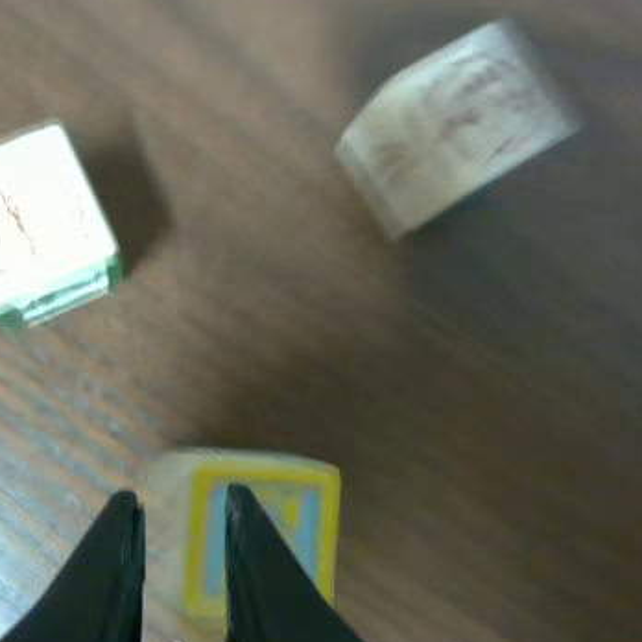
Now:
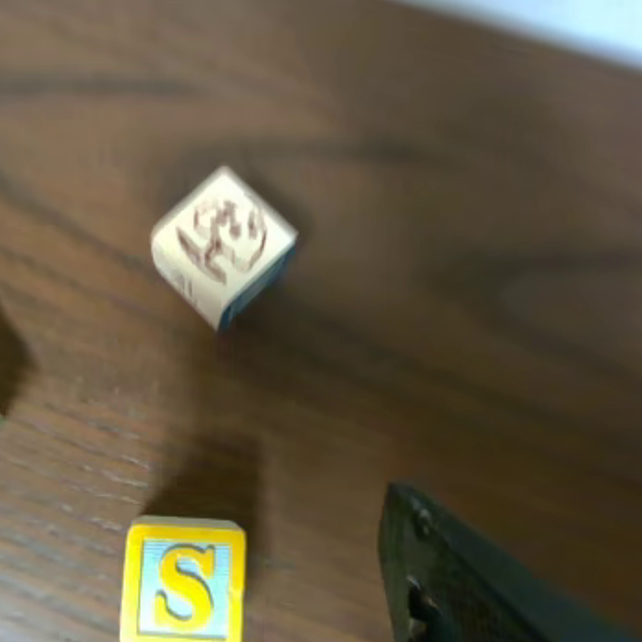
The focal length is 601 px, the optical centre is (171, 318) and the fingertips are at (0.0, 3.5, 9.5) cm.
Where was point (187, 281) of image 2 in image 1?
[402, 159]
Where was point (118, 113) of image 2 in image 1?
out of view
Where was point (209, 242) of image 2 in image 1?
[454, 114]
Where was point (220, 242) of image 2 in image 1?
[470, 117]
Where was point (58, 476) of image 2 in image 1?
[178, 365]
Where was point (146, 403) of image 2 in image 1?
[298, 300]
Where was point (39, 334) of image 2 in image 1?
[184, 188]
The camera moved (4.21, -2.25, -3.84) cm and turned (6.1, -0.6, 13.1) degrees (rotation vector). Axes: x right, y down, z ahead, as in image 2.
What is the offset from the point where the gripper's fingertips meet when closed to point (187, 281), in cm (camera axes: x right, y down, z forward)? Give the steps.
Match in image 1: (402, 159)
Lens distortion: small
Corrected for the turn = (402, 159) rotated by (-6.1, 0.6, -13.1) degrees = (369, 177)
Disparity in x = 369 - 187 = 182 px
Pixels from centre = 369 - 171 = 198 px
Depth = (focal length · move right - pixels from centre · move ahead) / disparity = (601 · 4.21 - 198 · (-3.84)) / 182 = (2530.21 - (-760.32)) / 182 = 3290.53 / 182 = 18.1 cm
Right of the camera = (x - centre x) · depth / focal length = (187 - 171) · 18.1 / 601 = 0.5 cm
Down from the camera = (y - centre y) · depth / focal length = (281 - 318) · 18.1 / 601 = -1.1 cm
From the fingertips = (right, down, depth) - fingertips = (0.5, -1.1, 18.1) - (0.0, 3.5, 9.5) = (0.5, -4.6, 8.6) cm
Between the fingers? no
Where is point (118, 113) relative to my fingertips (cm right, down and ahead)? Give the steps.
Match in image 1: out of view, so can't triangulate
Estimated depth ≈ 21.3 cm
Right of the camera = (x - centre x) · depth / focal length = (118 - 171) · 21.3 / 601 = -1.9 cm
Down from the camera = (y - centre y) · depth / focal length = (113 - 318) · 21.3 / 601 = -7.3 cm
From the fingertips = (right, down, depth) - fingertips = (-1.9, -7.3, 21.3) - (0.0, 3.5, 9.5) = (-1.9, -10.8, 11.8) cm
Between the fingers? no
